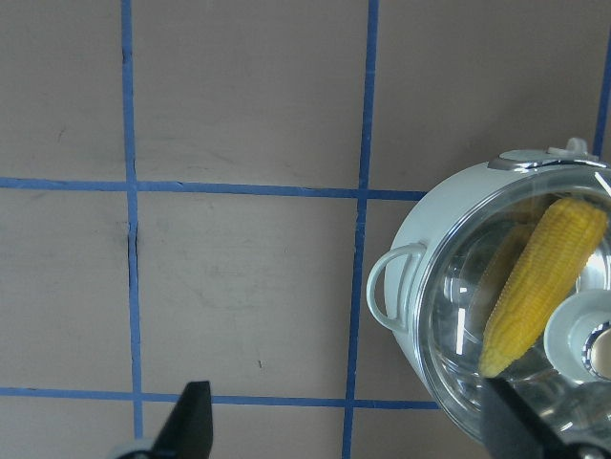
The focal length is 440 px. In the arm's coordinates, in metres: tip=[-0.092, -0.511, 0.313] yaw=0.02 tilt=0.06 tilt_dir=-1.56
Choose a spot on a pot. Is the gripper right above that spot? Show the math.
Pot: at (420, 239)
Where the gripper would land: (320, 238)
Offset right in the picture ≈ 0.080 m
Offset up in the picture ≈ 0.016 m
Picture right, in the arm's axes = (cos(yaw), sin(yaw)) = (cos(0.02), sin(0.02)) = (1.000, 0.020)
Picture up, in the arm's axes = (-sin(yaw), cos(yaw)) = (-0.020, 1.000)
Move = offset right × picture right + offset up × picture up = 0.080 × (1.000, 0.020) + 0.016 × (-0.020, 1.000) = (0.080, 0.018) m
Goal = tip + move = (-0.092, -0.511) + (0.080, 0.018) = (-0.012, -0.493) m
Length of the move = √(0.080² + 0.018²) = 0.082 m
Lined up (within 0.02 m)? 0.082 ≥ 0.02, so no
